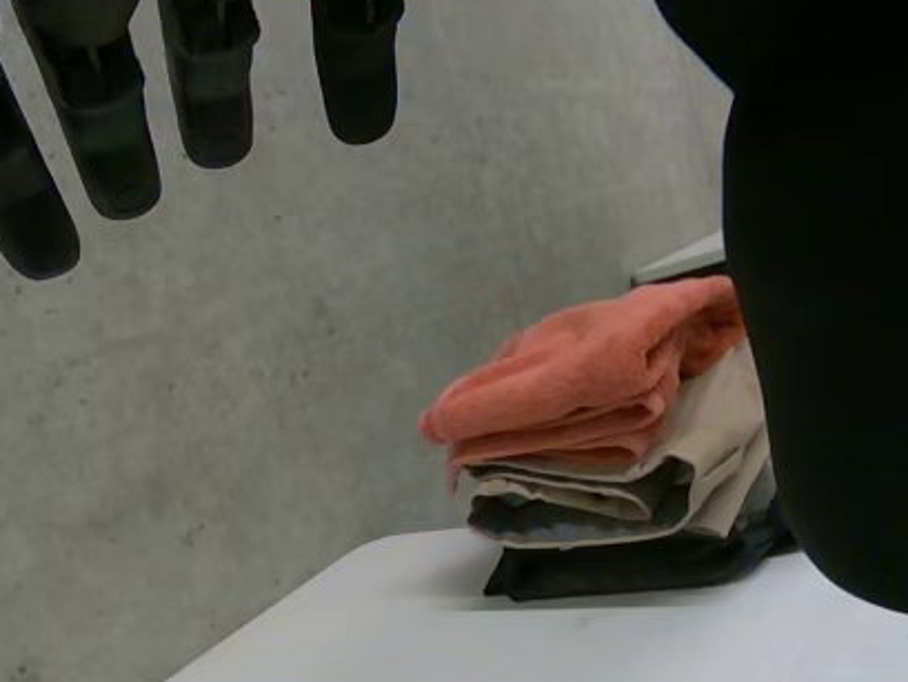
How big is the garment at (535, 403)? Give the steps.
Actual span ~ 22.9 cm
Edges: (425, 435), (732, 347)
Apparent span = sqrt((732 - 425)**2 + (435 - 347)**2) = 319 px
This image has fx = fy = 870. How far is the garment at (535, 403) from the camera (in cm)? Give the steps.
Depth = focal length * actual span / apparent span = 870 * 22.9 / 319 = 62.5 cm
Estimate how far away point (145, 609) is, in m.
0.796
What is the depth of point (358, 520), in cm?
103.8
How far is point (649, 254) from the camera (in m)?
1.850
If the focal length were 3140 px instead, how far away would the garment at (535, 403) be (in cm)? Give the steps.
Depth = focal length * actual span / apparent span = 3140 * 22.9 / 319 = 225.4 cm
